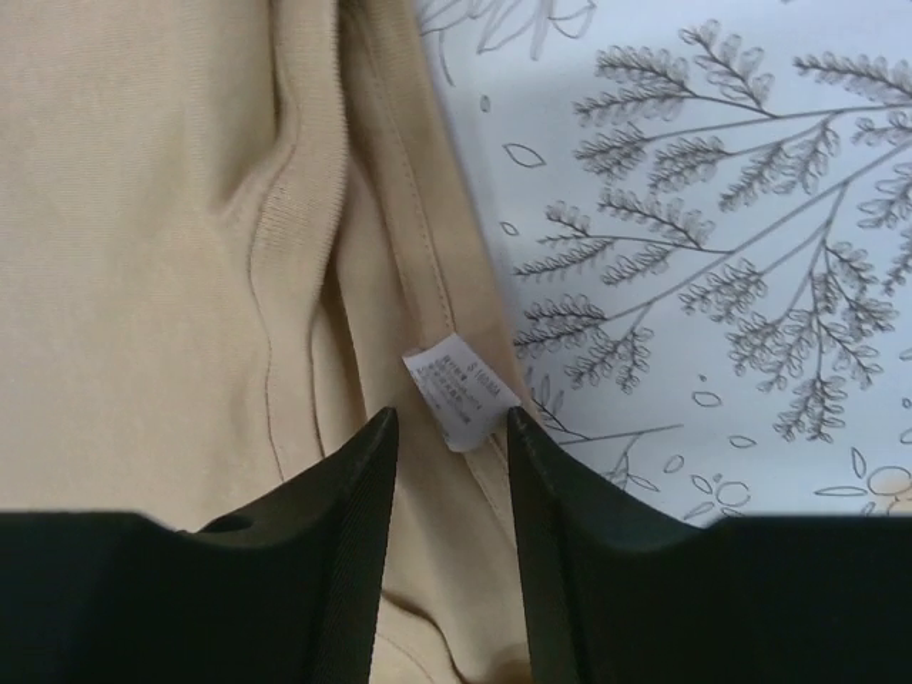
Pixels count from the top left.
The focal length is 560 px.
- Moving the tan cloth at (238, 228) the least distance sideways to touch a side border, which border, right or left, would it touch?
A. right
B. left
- B
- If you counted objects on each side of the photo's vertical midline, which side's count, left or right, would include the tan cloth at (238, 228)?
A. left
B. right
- A
